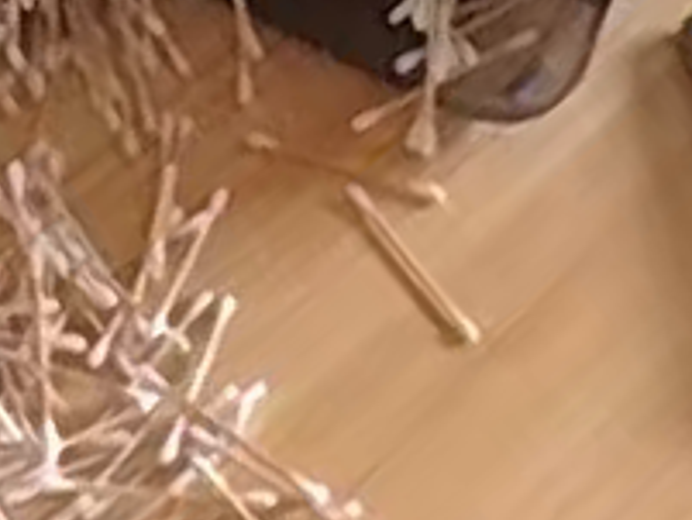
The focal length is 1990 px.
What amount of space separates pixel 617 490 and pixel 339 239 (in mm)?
126

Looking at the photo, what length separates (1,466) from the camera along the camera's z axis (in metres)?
0.601

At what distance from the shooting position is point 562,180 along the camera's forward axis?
0.680 metres

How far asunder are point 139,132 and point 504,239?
13.1 cm

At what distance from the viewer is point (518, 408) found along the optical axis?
0.630 m

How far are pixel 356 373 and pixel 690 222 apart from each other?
0.127 m

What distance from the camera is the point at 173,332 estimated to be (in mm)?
633

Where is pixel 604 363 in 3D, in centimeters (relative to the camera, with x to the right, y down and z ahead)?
(8.1, 3.3, 64.3)

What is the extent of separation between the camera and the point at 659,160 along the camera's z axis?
686 millimetres

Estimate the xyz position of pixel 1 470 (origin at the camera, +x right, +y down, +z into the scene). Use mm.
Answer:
(-105, 64, 600)

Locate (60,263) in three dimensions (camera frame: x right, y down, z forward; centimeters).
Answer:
(-9.1, 0.1, 63.1)

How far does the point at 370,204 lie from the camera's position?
67.5 cm

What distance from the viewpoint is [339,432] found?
0.615 m

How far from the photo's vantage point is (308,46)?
0.712m

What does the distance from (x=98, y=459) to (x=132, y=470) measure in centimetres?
1.1

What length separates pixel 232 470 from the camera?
601 millimetres
